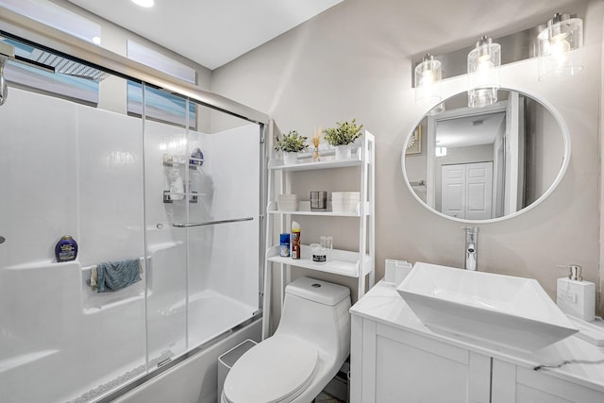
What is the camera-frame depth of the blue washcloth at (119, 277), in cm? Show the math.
Opposite edges: (96, 279), (141, 272)
Actual size across the view ≈ 32.1 cm
Size in the image = √((141 - 96)² + (279 - 272)²) = 46 px
Focal length ≈ 240 px
Distance = focal length × actual size / size in the image = 240 × 32.1 / 46 = 167.5 cm
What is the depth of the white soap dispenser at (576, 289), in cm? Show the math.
Opposite edges: (576, 264), (576, 318)
Actual size across the view ≈ 19.7 cm
Size in the image = 318 - 264 = 54 px
Distance = focal length × actual size / size in the image = 240 × 19.7 / 54 = 87.6 cm
